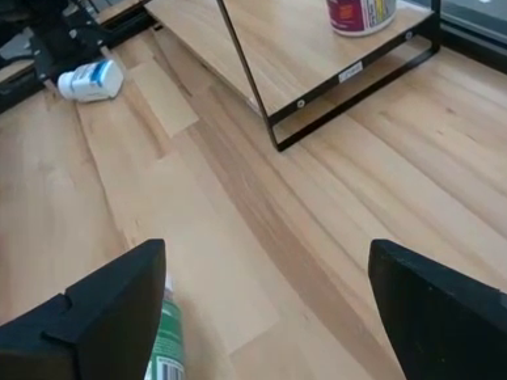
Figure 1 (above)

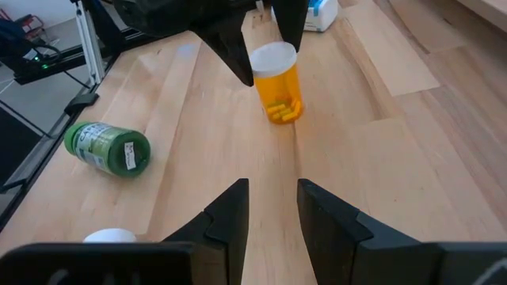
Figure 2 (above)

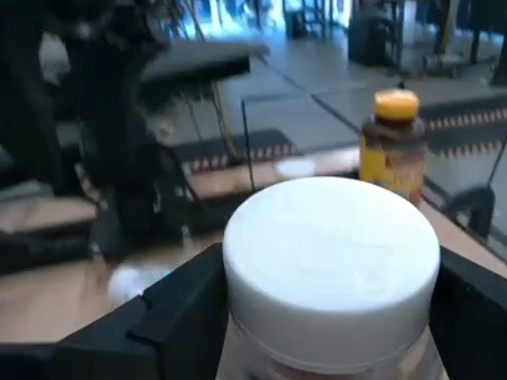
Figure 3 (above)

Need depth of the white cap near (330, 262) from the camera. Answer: The depth is 8.6 cm.
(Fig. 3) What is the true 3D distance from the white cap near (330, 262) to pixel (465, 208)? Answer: Just about 48.3 cm.
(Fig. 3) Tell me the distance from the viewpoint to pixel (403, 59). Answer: Estimated at 417.4 cm.
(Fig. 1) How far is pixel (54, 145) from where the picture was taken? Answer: Close to 56.7 cm.
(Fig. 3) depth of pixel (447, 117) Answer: The depth is 310.5 cm.
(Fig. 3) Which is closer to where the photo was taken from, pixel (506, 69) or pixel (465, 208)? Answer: Pretty sure it's pixel (465, 208).
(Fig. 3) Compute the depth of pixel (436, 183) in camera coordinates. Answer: Depth: 222.2 cm.
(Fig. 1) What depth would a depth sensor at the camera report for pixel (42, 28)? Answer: 64.2 cm from the camera.
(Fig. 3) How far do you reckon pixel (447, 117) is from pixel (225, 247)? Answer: Around 344.3 cm, point to point.
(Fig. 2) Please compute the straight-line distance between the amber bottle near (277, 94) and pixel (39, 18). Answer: 513.9 cm
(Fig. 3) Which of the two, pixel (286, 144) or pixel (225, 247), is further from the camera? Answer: That's pixel (286, 144).
